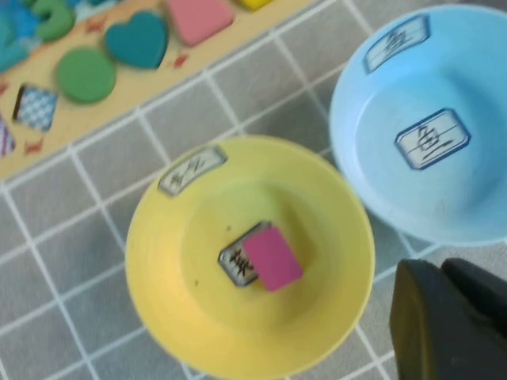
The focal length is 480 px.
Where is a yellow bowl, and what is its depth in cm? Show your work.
Position in the image: (158, 293)
Edge pixels: (125, 257), (374, 257)
Size in the image = 374 - 125 = 249 px
True size ~ 12.0 cm
Depth = focal length * true size / size in the image = 480 * 12.0 / 249 = 23.1 cm
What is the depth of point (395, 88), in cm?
28.1
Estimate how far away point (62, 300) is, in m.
0.281
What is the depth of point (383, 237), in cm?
27.3
